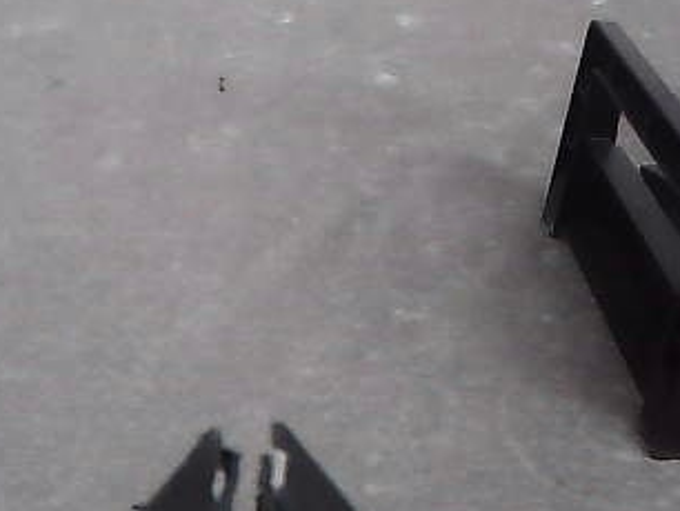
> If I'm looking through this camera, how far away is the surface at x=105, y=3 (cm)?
about 53.4 cm
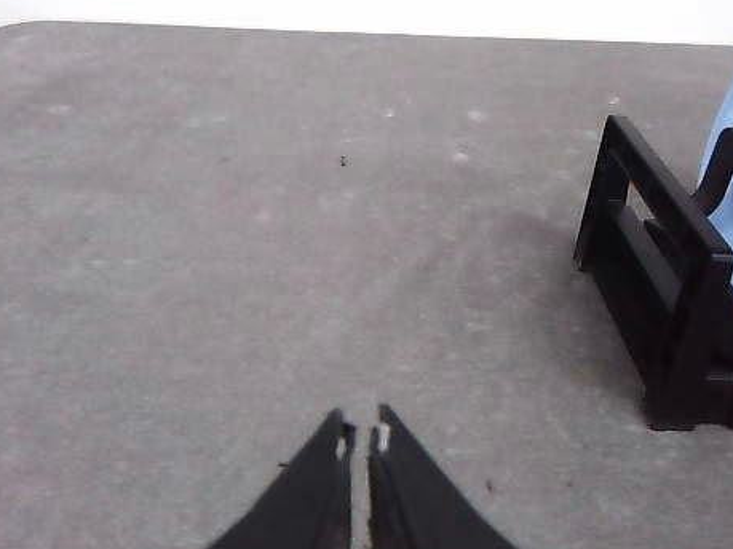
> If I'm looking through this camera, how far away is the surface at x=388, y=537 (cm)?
about 9.1 cm
